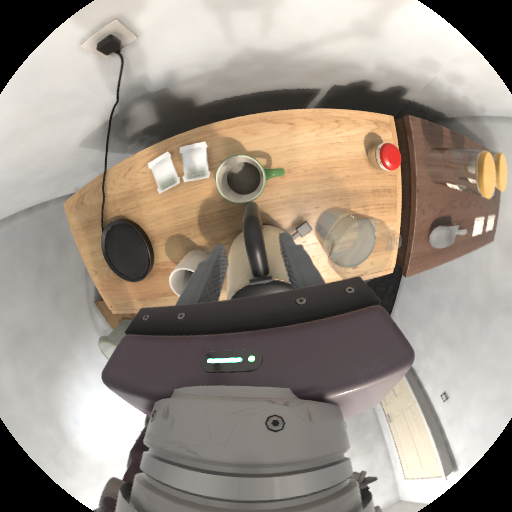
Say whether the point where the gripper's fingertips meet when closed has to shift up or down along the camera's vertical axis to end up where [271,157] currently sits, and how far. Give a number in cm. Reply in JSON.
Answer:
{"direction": "up", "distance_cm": 19.2}

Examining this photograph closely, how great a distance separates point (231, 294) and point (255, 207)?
0.432 ft

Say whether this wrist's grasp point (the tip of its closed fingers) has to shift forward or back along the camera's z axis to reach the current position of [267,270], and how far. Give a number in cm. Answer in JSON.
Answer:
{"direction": "forward", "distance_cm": 4.4}

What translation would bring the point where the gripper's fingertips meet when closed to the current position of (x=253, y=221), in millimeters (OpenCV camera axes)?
(0, -34, 30)

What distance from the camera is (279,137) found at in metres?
0.313

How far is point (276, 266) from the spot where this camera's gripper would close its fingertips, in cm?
7.3

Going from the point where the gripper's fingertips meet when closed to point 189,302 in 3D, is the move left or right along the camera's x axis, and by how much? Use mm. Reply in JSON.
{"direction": "left", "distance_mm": 35}

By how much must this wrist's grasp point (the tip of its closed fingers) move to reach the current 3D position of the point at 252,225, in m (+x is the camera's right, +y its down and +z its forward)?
(-0.001, -0.029, 0.027)

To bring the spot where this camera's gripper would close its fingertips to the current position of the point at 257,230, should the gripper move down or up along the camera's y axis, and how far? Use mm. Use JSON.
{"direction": "up", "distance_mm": 23}

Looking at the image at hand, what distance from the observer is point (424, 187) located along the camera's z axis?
0.984 feet

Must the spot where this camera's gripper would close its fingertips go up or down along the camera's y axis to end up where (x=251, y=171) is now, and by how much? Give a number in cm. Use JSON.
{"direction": "up", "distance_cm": 16.2}

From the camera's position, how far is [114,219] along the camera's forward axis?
0.378 m

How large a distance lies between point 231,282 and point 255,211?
10.7cm

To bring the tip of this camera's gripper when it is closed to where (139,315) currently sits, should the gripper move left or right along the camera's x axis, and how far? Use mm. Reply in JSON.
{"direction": "left", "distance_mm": 55}

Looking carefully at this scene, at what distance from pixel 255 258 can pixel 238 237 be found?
166 millimetres

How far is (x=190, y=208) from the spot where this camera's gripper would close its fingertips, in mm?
256

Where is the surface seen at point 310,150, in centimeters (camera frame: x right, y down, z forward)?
(11.3, -21.8, 32.3)

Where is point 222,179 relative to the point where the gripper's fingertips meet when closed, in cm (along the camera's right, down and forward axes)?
(-5.6, -12.9, 11.5)

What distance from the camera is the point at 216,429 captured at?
0.076 feet

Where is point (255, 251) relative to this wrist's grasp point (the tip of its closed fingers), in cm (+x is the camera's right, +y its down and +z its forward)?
(0.3, 0.2, 2.5)
